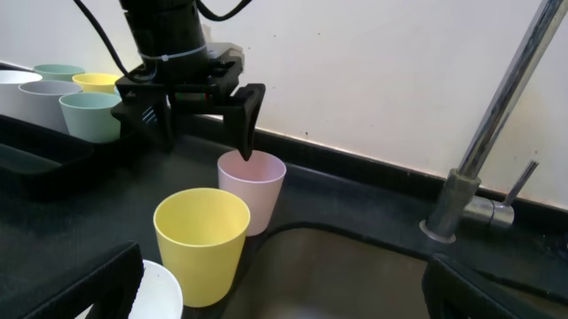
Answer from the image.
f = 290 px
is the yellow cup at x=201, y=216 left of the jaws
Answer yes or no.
Yes

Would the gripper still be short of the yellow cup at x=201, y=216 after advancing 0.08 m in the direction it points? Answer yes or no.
Yes

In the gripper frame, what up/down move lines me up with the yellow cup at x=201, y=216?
The gripper should go 10.6 cm down.

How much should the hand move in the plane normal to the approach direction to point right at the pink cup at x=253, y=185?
Move the gripper 3.4 cm to the left and 9.2 cm down.

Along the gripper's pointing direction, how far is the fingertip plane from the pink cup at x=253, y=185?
18.2 cm in the pointing direction.

